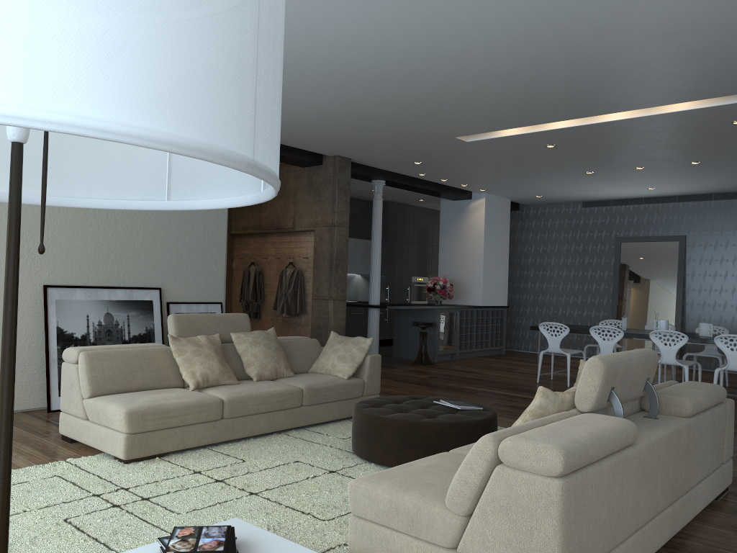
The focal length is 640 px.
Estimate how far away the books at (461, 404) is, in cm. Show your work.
Endpoints: (434, 402), (482, 407)
Real span ≈ 35.8 cm
Span in pixels = √((482 - 434)² + (407 - 402)²) = 48 px
Depth = focal length · real span / span in pixels = 640 · 35.8 / 48 = 477.3 cm
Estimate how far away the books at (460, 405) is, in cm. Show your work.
Endpoints: (433, 402), (482, 407)
Real span ≈ 36.8 cm
Span in pixels = √((482 - 433)² + (407 - 402)²) = 49 px
Depth = focal length · real span / span in pixels = 640 · 36.8 / 49 = 480.7 cm
